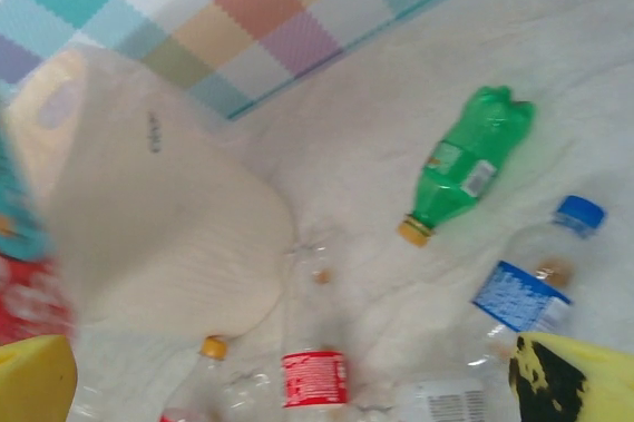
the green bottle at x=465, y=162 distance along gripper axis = 28.6 centimetres
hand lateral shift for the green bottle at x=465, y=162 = right 15.6 centimetres
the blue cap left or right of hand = right
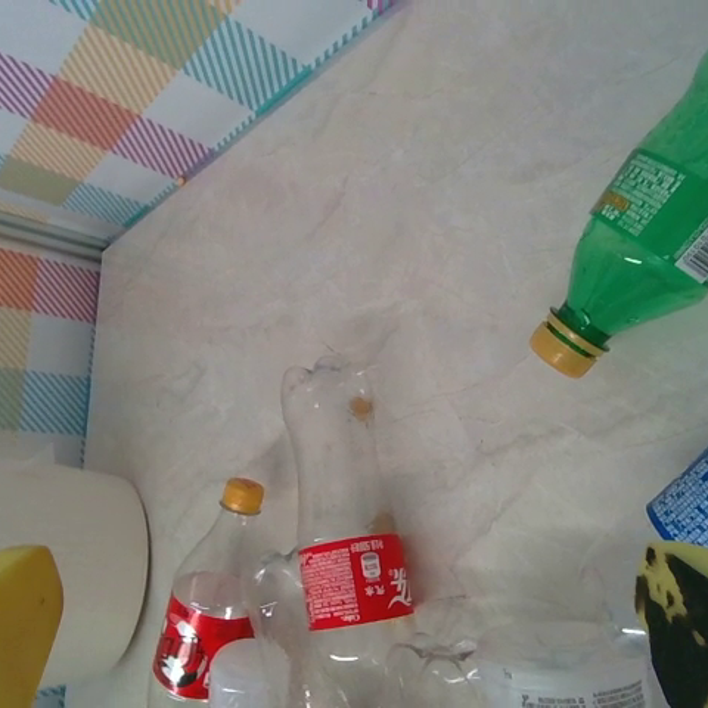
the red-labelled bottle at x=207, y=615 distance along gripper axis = 22.2 centimetres
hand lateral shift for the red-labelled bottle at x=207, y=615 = left 9.6 centimetres
